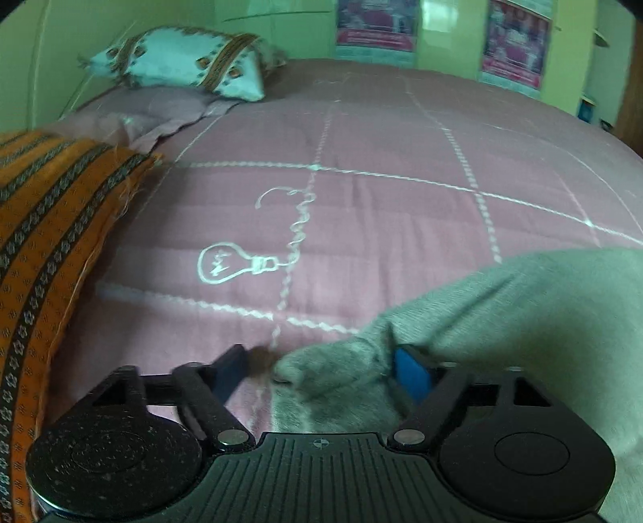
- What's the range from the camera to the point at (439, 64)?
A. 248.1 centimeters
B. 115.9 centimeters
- B
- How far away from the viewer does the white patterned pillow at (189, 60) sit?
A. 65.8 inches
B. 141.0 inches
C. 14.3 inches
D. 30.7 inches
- C
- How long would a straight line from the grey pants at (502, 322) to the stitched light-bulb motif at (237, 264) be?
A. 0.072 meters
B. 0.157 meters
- B
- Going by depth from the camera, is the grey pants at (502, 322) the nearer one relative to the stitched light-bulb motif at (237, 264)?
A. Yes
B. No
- A
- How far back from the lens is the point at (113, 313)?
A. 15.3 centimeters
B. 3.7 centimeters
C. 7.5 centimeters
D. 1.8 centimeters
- A
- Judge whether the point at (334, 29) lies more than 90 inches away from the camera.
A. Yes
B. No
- B
